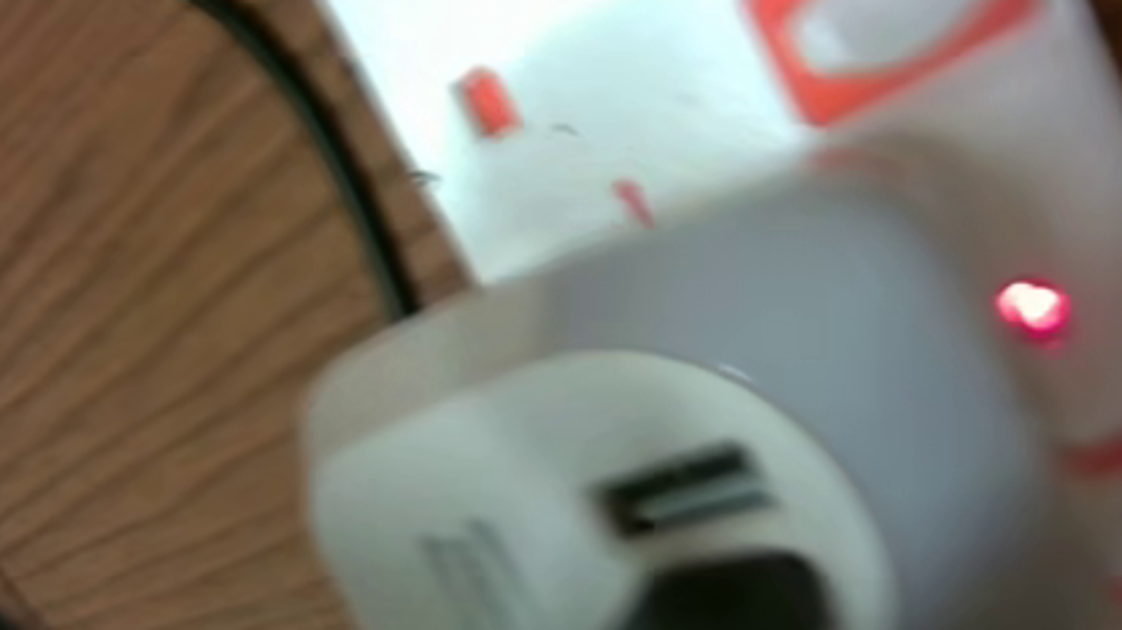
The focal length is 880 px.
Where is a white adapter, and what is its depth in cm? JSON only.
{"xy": [731, 393], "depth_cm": 5.9}
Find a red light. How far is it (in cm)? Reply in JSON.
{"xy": [1031, 301], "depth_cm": 8.0}
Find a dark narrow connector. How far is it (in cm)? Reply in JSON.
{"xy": [706, 488], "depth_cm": 6.3}
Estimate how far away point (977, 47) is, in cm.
7.7
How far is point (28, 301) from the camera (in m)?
0.199
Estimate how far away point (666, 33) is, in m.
0.085
